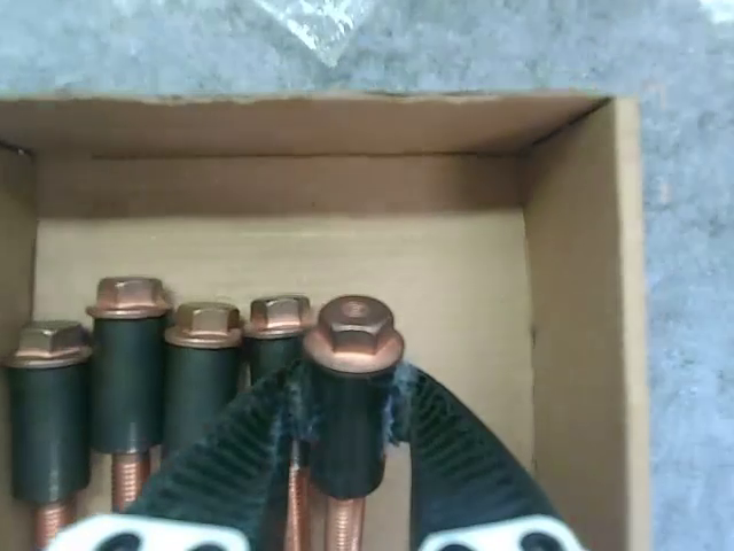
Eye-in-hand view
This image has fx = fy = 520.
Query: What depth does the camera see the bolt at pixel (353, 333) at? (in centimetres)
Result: 10.5
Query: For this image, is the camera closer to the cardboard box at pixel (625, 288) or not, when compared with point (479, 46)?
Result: yes
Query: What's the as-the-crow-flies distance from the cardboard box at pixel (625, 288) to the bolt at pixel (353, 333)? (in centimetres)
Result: 5.5
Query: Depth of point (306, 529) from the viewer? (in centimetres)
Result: 14.2
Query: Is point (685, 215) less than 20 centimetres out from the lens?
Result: yes
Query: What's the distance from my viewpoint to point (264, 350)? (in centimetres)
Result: 13.2
